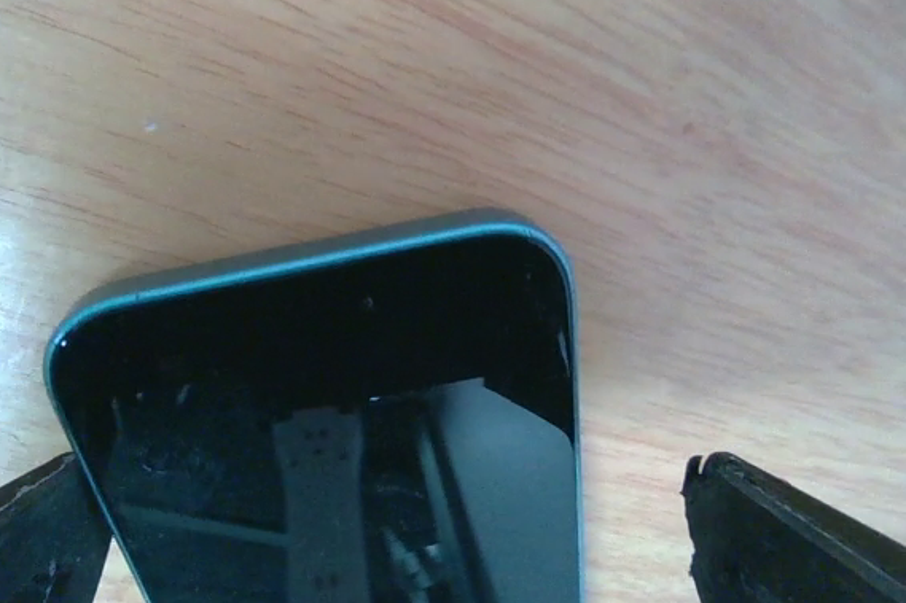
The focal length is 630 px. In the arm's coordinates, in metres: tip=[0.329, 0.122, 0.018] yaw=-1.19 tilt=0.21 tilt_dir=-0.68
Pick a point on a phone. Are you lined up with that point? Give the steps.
Phone: at (349, 396)
Going straight down, the gripper lands at: (394, 480)
Gap right in the image: about -0.006 m
Gap up in the image: about 0.017 m
Image right, in the arm's axes = (cos(yaw), sin(yaw)) = (cos(-1.19), sin(-1.19)) = (0.372, -0.928)
Image up, in the arm's axes = (-sin(yaw), cos(yaw)) = (0.928, 0.372)
Move = gap right * image right + gap up * image up = -0.006 * (0.372, -0.928) + 0.017 * (0.928, 0.372) = (0.014, 0.012) m
New position = tip + move = (0.329, 0.122) + (0.014, 0.012) = (0.343, 0.134) m
Distance to move = sqrt(0.014^2 + 0.012^2) = 0.018 m
Lined up (within 0.02 m)? 0.018 < 0.02, so yes
